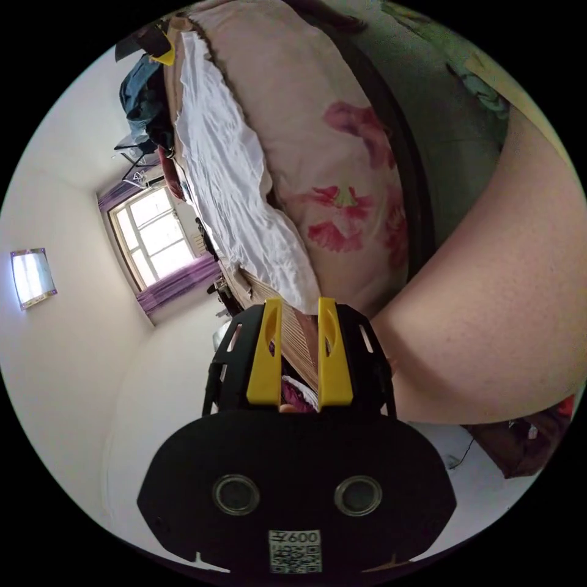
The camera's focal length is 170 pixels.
Prompt: Range to the point at 181,254? Tell me briefly.
Response: Depth: 4.25 m.

Prompt: Determine whether the point at 161,307 is located at a distance greater than 1.7 m from the camera.
Response: Yep.

Prompt: Can you tell how much farther the camera is from the point at 158,257 than from the point at 267,214? Tell me briefly.
Response: About 3.76 m further away.

Prompt: From the camera's point of view, is the point at 195,374 or the point at 174,252 farther away? Answer in a sentence.
Response: That would be the point at 174,252.

Prompt: camera to the point at 162,330 distance pls
Answer in a sentence.
Response: The camera is 3.77 m from the point at 162,330.

Prompt: Kindly provide the distance between the point at 158,257 and the point at 174,252. Answer in a sentence.
Response: They're about 0.54 m apart.

Prompt: The point at 161,307 and the point at 195,374: distance? Tell me briefly.
Response: 3.35 m or so.

